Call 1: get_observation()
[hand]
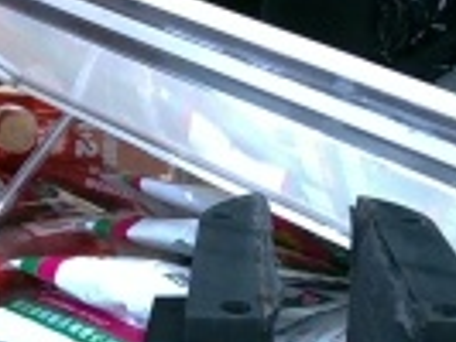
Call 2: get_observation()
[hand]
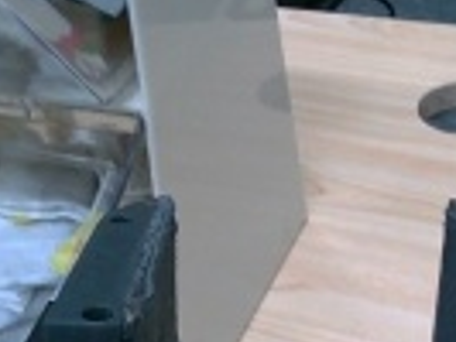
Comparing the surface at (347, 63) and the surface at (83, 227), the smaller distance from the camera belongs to the surface at (83, 227).
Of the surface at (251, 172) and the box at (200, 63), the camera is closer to the box at (200, 63).
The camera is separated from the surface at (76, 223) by 276 millimeters.
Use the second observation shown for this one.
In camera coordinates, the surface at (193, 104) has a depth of 251 millimeters.
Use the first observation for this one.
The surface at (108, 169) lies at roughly 232 millimeters from the camera.
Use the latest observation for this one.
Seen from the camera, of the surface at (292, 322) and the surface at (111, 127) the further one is the surface at (292, 322).
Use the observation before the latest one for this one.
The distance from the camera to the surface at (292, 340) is 177 millimeters.
